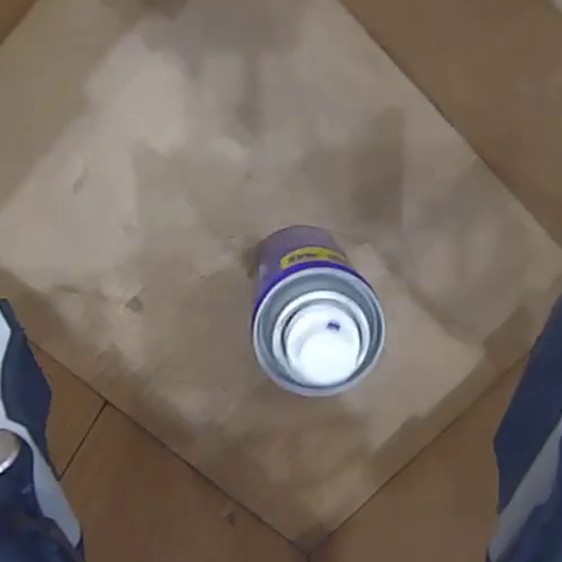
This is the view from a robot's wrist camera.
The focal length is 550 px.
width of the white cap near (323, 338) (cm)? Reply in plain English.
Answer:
The width of the white cap near (323, 338) is 2.4 cm.
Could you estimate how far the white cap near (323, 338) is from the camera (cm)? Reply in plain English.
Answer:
The range from the camera to the white cap near (323, 338) is 16.8 cm.
